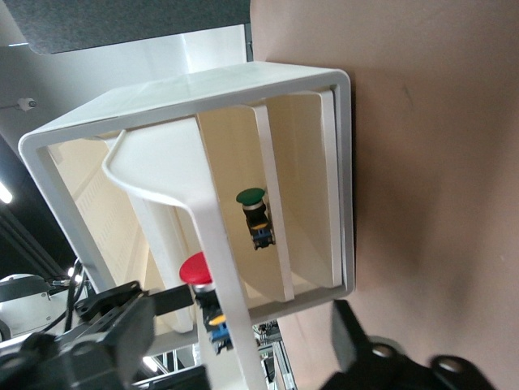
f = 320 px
(1) to reach the red cap at (195, 269) the gripper should move how much each direction in its frame
[1] right: 41mm, then up: 1mm, then forward: 79mm
[2] left: 41mm, then up: 1mm, then forward: 79mm
Solution: [2]
(2) Depth to the green-capped button at (252, 199), please.
[1] 246mm
[2] 1111mm
[3] 672mm
[4] 407mm
Solution: [4]
(3) Gripper pointing at the green-capped button at (252, 199) with under 20mm of offset from its axis?
[1] No
[2] Yes
Solution: [1]
